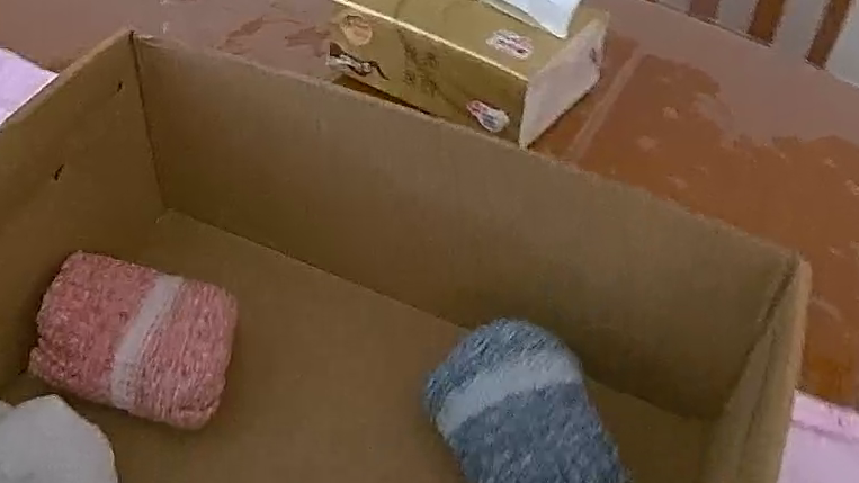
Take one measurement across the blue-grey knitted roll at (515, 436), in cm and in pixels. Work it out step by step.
Real size ≈ 5.2 cm
Opposite edges: (460, 465), (589, 398)
Apparent size = √((589 - 460)² + (465 - 398)²) = 145 px
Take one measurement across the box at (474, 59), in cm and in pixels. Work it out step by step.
Real size ≈ 15.3 cm
Opposite edges: (332, 27), (594, 86)
Apparent size = √((594 - 332)² + (86 - 27)²) = 269 px
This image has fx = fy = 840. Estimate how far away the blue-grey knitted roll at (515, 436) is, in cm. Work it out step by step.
Distance from the camera = focal length · real size / apparent size = 840 · 5.2 / 145 = 30.1 cm
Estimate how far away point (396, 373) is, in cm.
34.9
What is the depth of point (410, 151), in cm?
30.3
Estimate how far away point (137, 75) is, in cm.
33.3
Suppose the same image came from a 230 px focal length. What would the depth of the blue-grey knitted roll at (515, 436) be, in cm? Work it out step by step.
Distance from the camera = focal length · real size / apparent size = 230 · 5.2 / 145 = 8.2 cm
